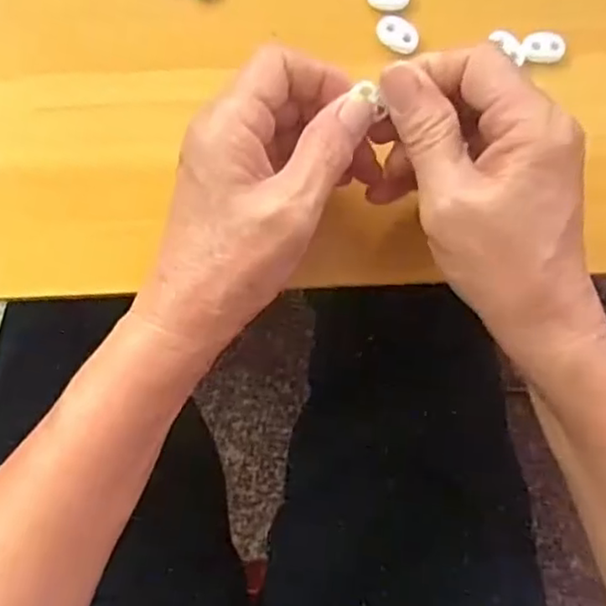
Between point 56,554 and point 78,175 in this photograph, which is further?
point 78,175

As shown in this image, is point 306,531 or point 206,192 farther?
point 306,531

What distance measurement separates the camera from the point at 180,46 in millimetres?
331

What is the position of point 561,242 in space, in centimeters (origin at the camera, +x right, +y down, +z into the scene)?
(9.6, -2.3, 25.1)

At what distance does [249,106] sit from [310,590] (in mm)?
327

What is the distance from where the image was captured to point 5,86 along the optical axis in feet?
0.993

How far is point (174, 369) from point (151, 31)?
0.181 metres

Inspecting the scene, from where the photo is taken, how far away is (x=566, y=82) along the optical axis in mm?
354

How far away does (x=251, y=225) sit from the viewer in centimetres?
24.5

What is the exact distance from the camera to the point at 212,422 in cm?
82.6

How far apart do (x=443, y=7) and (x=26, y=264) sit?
25.5cm

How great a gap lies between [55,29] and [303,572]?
0.363 m

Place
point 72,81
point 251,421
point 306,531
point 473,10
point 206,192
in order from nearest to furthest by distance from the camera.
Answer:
point 206,192, point 72,81, point 473,10, point 306,531, point 251,421

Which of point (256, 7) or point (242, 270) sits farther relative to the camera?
point (256, 7)

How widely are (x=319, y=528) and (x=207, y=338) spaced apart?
245 mm

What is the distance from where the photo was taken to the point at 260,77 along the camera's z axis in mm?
256

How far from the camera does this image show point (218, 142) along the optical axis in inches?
9.77

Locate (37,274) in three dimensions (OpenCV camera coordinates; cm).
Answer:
(-13.0, -1.4, 31.3)

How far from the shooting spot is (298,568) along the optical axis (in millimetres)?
447

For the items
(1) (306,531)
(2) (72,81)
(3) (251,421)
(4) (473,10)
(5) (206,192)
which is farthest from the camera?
(3) (251,421)

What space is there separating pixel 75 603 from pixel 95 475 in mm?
65

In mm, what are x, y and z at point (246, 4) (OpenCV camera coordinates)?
(-30, -157, 337)

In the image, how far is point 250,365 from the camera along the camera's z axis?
0.831 m
